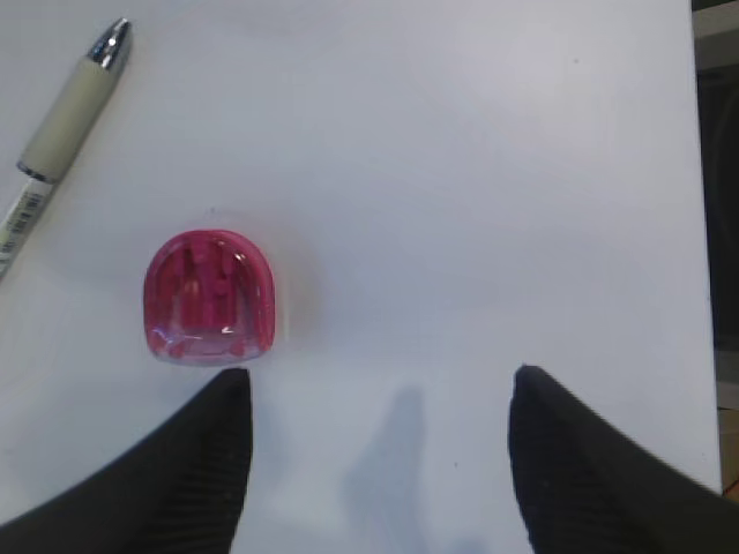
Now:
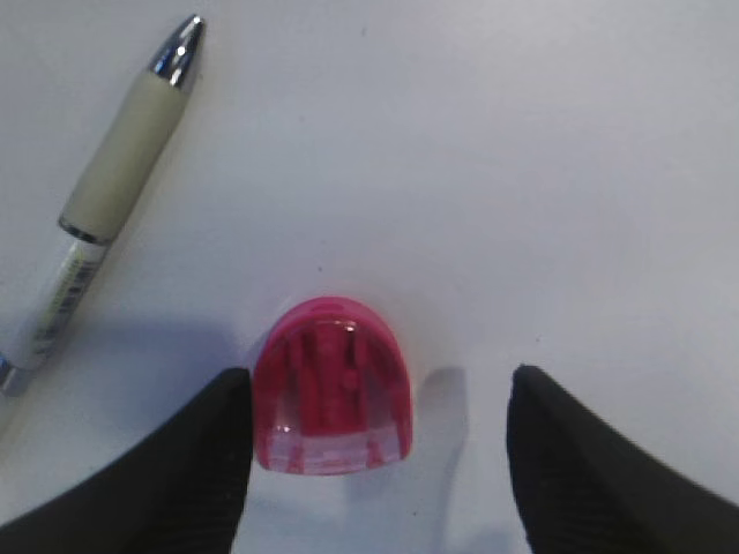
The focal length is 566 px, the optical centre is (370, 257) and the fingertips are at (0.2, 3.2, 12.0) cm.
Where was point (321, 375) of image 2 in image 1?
[199, 282]
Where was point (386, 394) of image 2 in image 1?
[252, 302]
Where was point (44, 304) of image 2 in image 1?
[2, 224]
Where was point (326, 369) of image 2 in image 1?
[202, 278]
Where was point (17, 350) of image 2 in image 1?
out of view
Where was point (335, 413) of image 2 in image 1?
[208, 314]
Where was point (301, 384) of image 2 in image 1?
[183, 289]
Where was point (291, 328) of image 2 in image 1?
[176, 242]
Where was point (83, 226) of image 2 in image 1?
[36, 169]
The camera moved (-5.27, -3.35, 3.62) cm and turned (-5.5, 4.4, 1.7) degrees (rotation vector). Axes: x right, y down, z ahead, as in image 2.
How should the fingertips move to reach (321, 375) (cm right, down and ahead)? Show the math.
In image 1: (199, 282)
Lens distortion: small
Corrected for the turn = (199, 282) rotated by (5.5, -4.4, -1.7) degrees = (150, 233)
Parallax in x = 150 − 321 = -171 px
Pixels from centre = 150 − 370 = -220 px
Depth = (focal length × move right − pixels from centre × move ahead) / parallax = (566 × (-5.27) − (-220) × 3.62) / (-171) = (-2982.82 − (-796.4)) / (-171) = -2186.42 / (-171) = 12.8 cm
Right of the camera = (x − centre x) × depth / focal length = (321 − 370) × 12.8 / 566 = -1.1 cm
Down from the camera = (y − centre y) × depth / focal length = (375 − 257) × 12.8 / 566 = 2.7 cm
From the fingertips = (right, down, depth) − fingertips = (-1.1, 2.7, 12.8) − (0.2, 3.2, 12.0) = (-1.3, -0.5, 0.8) cm
Between the fingers? maybe
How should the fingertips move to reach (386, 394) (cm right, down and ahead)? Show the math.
In image 1: (252, 302)
Lens distortion: small
Corrected for the turn = (252, 302) rotated by (5.5, -4.4, -1.7) degrees = (207, 252)
Parallax in x = 207 − 386 = -179 px
Pixels from centre = 207 − 370 = -163 px
Depth = (focal length × move right − pixels from centre × move ahead) / parallax = (566 × (-5.27) − (-163) × 3.62) / (-179) = (-2982.82 − (-590.06)) / (-179) = -2392.76 / (-179) = 13.4 cm
Right of the camera = (x − centre x) × depth / focal length = (386 − 370) × 13.4 / 566 = 0.4 cm
Down from the camera = (y − centre y) × depth / focal length = (394 − 257) × 13.4 / 566 = 3.2 cm
From the fingertips = (right, down, depth) − fingertips = (0.4, 3.2, 13.4) − (0.2, 3.2, 12.0) = (0.2, 0.0, 1.4) cm
Between the fingers? maybe
